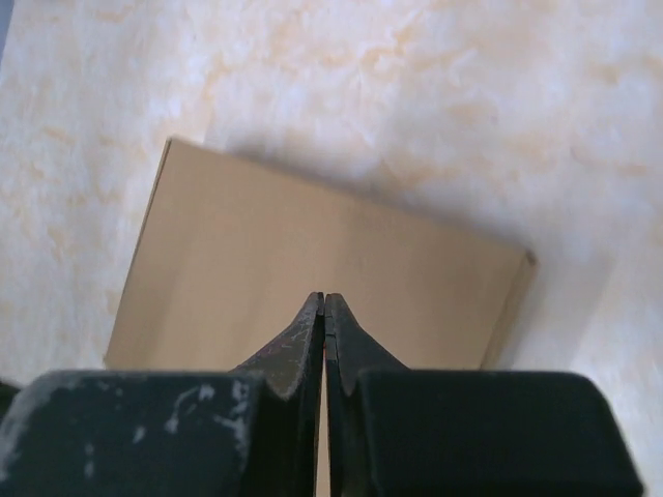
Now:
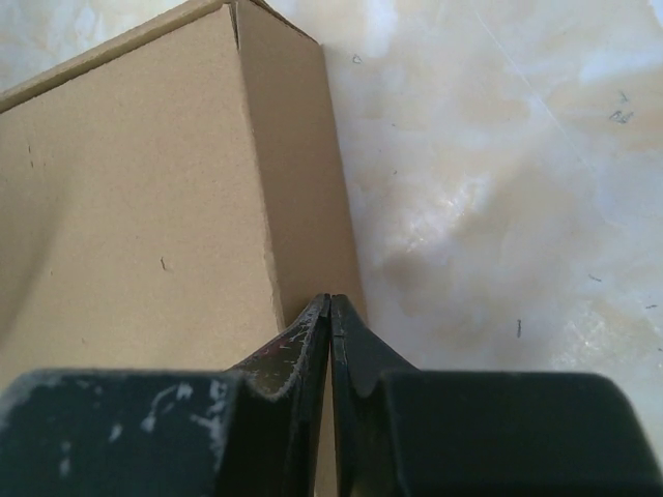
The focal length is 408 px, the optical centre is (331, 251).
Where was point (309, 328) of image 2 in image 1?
on the gripper
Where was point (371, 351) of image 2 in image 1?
on the gripper
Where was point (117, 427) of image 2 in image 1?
on the gripper
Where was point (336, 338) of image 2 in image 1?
on the gripper
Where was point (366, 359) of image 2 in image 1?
on the gripper
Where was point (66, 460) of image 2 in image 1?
on the gripper
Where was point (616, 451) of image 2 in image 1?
on the gripper
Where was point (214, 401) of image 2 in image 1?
on the gripper
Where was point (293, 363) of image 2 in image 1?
on the gripper
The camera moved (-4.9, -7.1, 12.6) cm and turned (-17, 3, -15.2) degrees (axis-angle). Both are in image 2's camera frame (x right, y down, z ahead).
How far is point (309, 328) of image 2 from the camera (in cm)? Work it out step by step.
Same point in image 1: it moves with the camera, so can't triangulate
Depth by eye: about 10.7 cm
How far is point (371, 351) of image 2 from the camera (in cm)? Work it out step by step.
Same point in image 1: it moves with the camera, so can't triangulate
Depth by eye: about 9.2 cm
